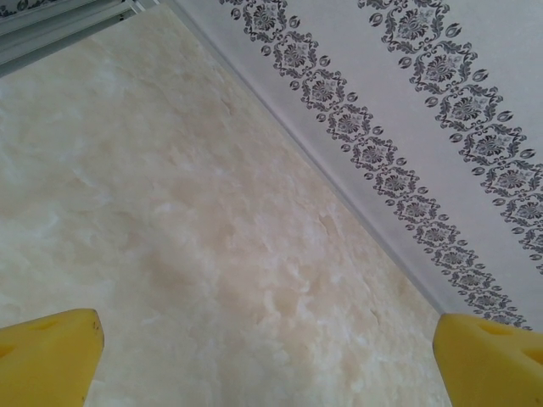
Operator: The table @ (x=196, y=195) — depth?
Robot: 36.3 cm
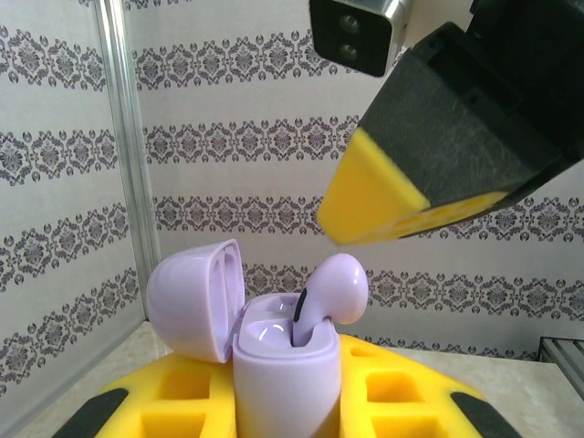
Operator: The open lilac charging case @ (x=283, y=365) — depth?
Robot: 5.8 cm
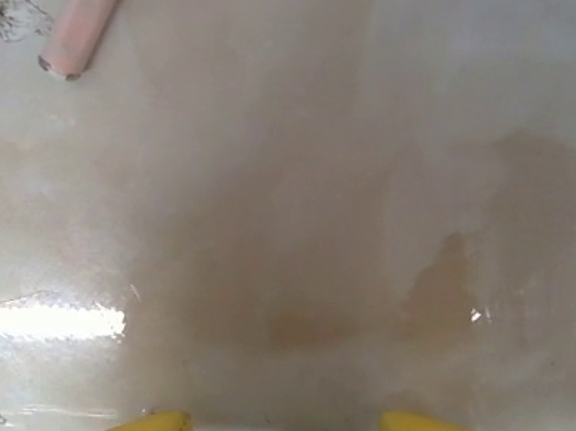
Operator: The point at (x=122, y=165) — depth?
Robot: 9.0 cm
